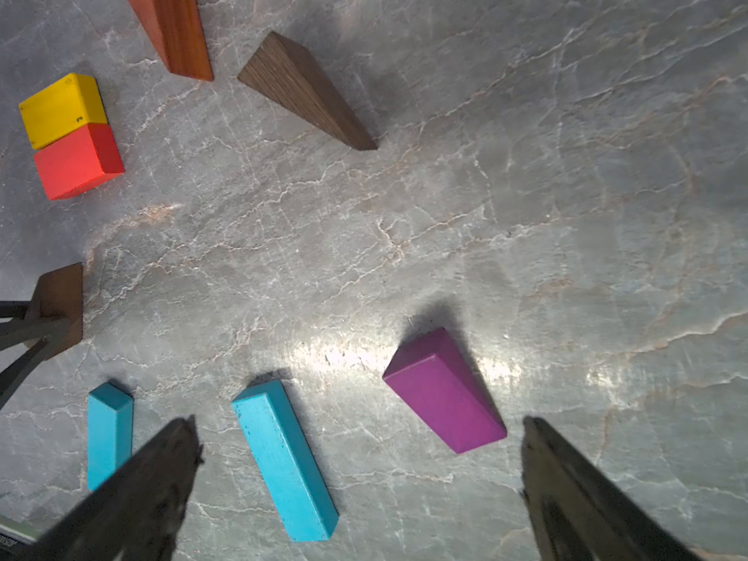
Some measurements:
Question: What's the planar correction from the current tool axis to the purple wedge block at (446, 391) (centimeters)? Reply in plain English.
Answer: The gripper should go 4 centimetres to the right and 4 centimetres down.

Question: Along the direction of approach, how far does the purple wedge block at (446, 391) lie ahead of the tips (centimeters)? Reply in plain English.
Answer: About 6 centimetres.

